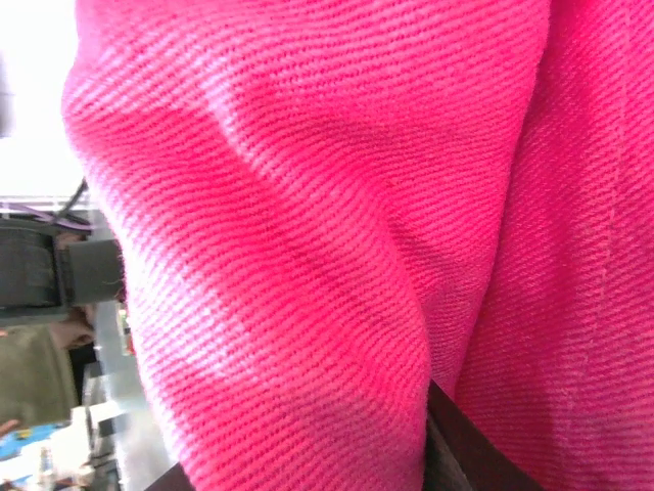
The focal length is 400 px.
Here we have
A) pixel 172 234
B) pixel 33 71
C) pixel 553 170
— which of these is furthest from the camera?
pixel 33 71

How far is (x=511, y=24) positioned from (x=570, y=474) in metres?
0.091

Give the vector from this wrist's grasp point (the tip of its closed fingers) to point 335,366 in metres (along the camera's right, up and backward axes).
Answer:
(-0.001, 0.017, 0.036)

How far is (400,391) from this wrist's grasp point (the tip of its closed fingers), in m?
0.034

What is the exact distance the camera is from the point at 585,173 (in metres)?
0.083

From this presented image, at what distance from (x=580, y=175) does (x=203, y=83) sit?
0.250 feet

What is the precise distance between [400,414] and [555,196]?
0.196 feet

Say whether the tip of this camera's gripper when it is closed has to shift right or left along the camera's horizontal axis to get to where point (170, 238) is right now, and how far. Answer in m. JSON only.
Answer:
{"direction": "left", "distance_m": 0.025}

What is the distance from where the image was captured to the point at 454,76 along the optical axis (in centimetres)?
6.6

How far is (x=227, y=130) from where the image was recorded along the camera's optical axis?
0.063 metres

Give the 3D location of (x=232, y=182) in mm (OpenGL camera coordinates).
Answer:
(-16, 10, -63)

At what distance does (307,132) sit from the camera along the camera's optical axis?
0.211ft

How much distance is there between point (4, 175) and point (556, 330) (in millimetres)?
781

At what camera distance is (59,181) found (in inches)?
26.46

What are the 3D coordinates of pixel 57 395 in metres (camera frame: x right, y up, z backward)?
(-0.728, -0.395, -1.056)

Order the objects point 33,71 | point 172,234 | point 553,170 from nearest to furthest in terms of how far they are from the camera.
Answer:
point 172,234, point 553,170, point 33,71

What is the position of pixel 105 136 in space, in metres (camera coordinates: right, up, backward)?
(-0.035, 0.017, -0.061)

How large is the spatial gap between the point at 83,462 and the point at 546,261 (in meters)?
1.118

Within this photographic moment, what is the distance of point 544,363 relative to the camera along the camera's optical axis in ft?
0.296

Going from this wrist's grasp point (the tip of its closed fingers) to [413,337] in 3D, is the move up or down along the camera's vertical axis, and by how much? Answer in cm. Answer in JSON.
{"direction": "up", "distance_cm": 1.9}

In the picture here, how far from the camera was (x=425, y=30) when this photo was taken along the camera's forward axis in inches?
2.44

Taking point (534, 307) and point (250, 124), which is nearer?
point (250, 124)

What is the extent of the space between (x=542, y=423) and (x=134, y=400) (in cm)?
56.6

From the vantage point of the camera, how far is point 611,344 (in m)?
0.080

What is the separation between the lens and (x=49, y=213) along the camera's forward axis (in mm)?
690

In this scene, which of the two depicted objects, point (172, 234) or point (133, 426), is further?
point (133, 426)

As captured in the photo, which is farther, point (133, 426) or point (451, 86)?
point (133, 426)
